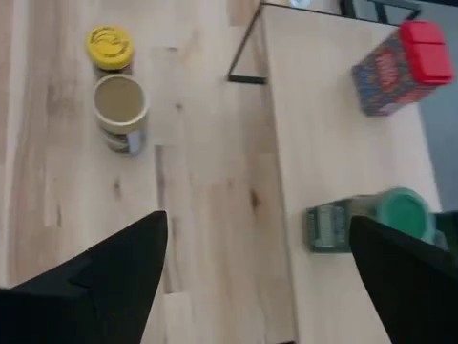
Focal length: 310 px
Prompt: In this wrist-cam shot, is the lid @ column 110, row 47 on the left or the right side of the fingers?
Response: Left.

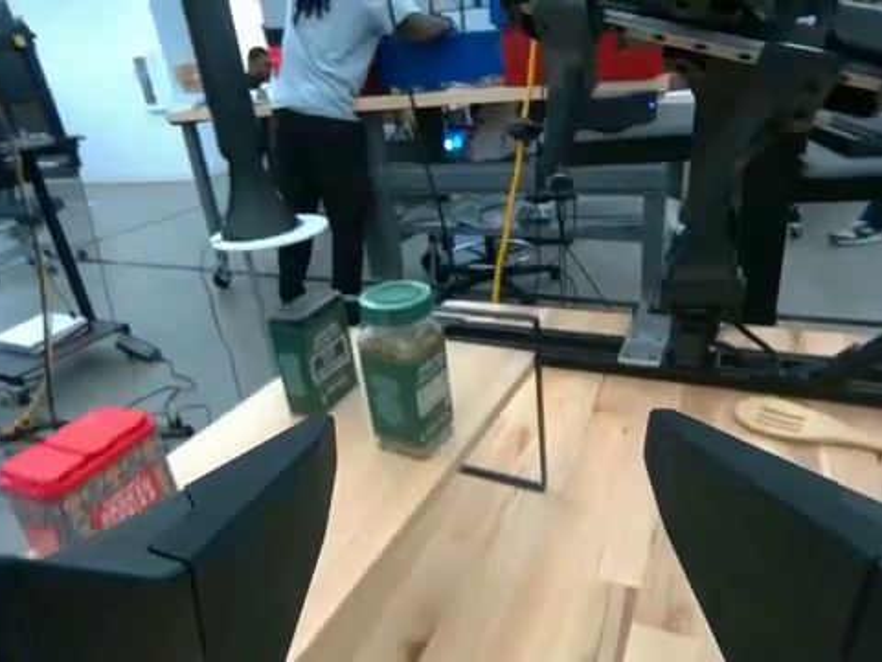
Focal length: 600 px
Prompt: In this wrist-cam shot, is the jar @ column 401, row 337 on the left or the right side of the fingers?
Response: Left.

